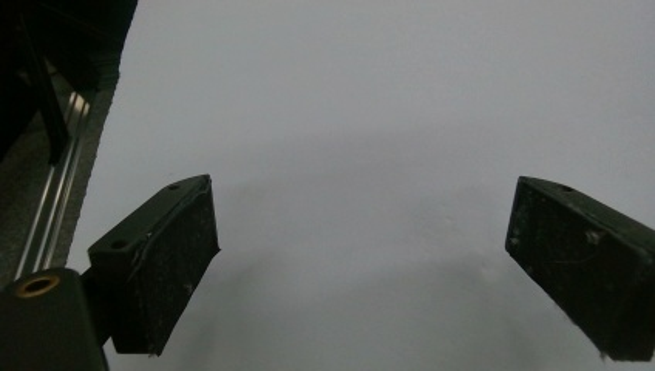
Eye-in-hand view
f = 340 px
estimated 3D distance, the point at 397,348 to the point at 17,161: 154.4cm.
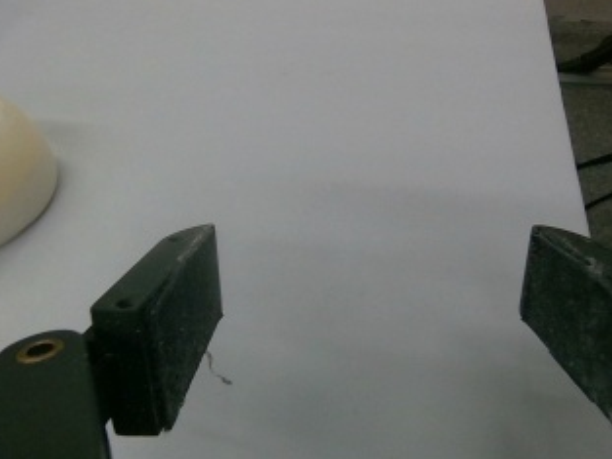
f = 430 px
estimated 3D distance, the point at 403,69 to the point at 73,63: 17.8cm.
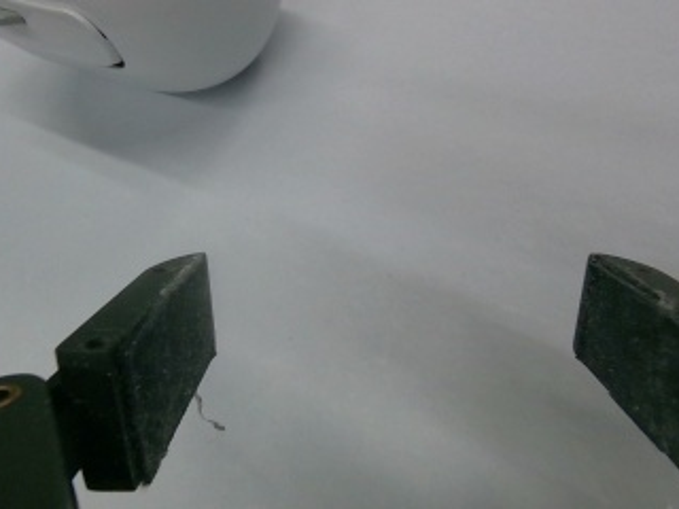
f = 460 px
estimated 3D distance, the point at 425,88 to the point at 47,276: 15.6cm.
